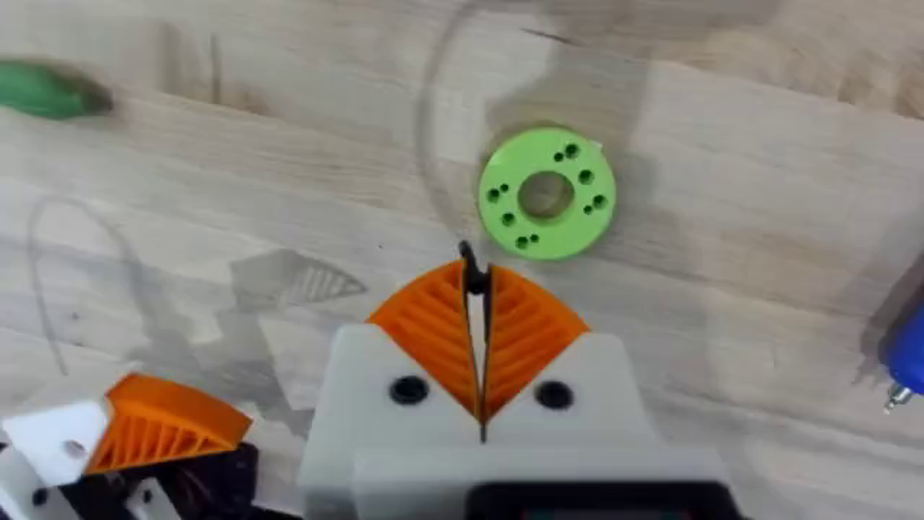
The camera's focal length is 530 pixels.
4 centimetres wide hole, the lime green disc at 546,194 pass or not no
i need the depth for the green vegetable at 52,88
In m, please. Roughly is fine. approximately 0.35 metres
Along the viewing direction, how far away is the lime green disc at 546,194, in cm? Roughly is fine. approximately 36 centimetres
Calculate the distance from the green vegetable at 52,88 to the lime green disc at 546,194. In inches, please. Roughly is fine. approximately 13 inches
